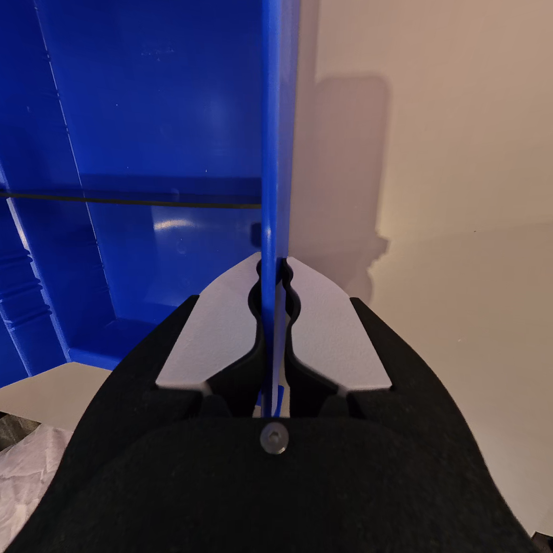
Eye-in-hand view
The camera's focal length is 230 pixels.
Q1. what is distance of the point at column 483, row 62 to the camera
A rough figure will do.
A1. 12 cm

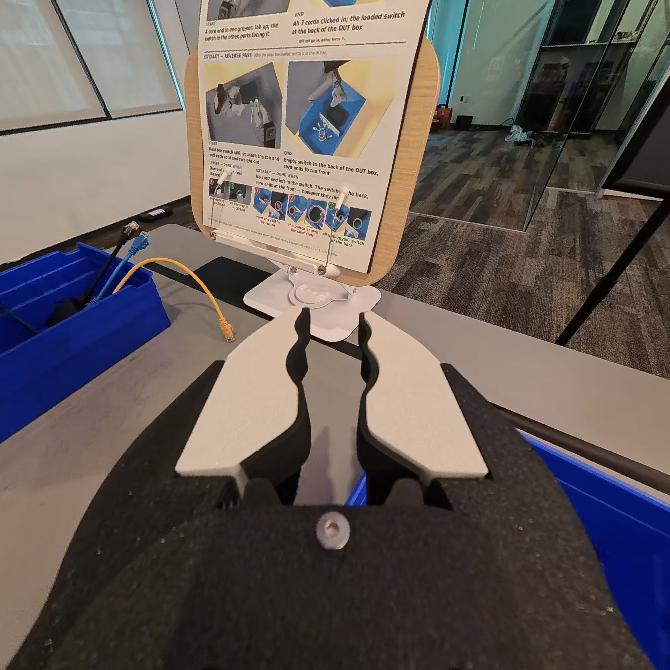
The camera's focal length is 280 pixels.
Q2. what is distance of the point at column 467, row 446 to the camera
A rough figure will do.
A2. 7 cm

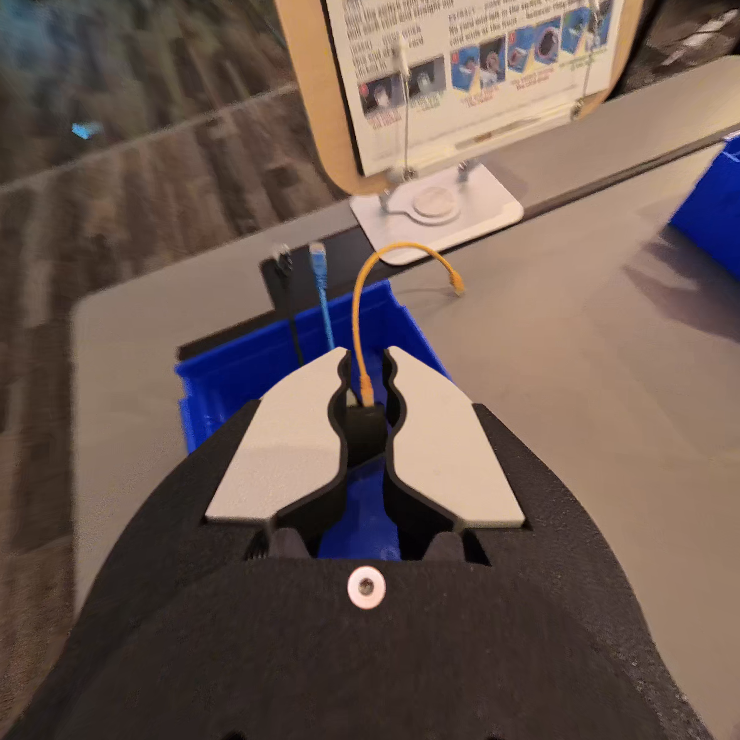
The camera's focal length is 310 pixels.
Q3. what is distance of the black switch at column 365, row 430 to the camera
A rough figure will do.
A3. 29 cm

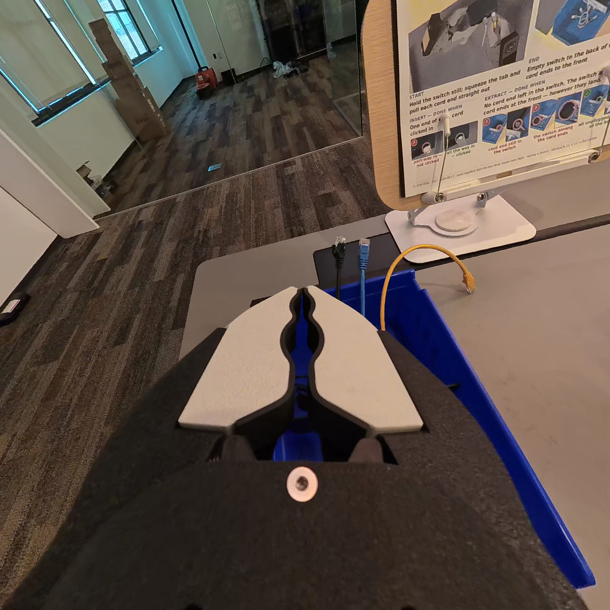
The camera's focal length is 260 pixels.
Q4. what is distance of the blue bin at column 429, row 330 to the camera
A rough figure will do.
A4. 30 cm

